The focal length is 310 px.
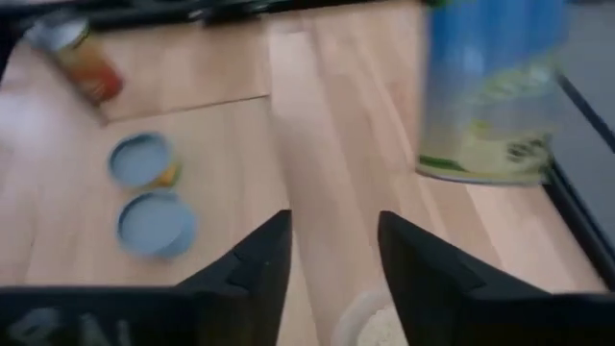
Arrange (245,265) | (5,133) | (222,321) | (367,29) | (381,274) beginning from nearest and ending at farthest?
(222,321) < (245,265) < (381,274) < (5,133) < (367,29)

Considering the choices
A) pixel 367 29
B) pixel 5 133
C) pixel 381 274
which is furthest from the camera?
pixel 367 29

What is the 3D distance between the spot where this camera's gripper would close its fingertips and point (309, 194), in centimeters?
27.8

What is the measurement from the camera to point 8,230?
1.165 feet

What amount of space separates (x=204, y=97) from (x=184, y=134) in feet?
0.34

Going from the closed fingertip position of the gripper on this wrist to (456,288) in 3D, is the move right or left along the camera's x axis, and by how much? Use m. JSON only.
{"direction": "right", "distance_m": 0.017}

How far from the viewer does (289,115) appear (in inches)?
17.44

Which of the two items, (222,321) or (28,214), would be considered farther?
(28,214)

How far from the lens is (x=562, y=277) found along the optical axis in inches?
13.71

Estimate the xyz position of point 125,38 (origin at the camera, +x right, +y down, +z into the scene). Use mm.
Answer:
(-305, -219, 507)

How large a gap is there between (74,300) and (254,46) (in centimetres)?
52.4

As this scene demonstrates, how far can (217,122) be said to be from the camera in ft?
1.24

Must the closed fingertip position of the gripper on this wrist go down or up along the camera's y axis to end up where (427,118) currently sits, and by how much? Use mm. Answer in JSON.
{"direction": "up", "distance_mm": 48}

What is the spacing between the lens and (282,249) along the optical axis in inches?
3.25

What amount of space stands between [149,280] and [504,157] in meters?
0.31

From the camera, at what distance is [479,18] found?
0.15 metres

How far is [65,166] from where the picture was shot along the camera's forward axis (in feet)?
1.29

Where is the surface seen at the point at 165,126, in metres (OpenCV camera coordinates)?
(-0.174, -0.055, 0.373)

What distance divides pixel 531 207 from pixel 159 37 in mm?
605

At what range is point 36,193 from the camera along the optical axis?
37.7 cm

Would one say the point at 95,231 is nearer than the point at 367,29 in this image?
Yes

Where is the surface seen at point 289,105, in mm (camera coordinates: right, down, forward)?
(-30, -97, 452)

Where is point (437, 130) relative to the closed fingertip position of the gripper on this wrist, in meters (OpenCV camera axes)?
(0.058, -0.041, 0.059)

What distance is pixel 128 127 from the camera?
0.37 meters

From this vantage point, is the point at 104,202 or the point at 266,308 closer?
the point at 266,308

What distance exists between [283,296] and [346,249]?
0.916 ft

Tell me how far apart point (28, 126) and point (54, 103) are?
4.5 centimetres
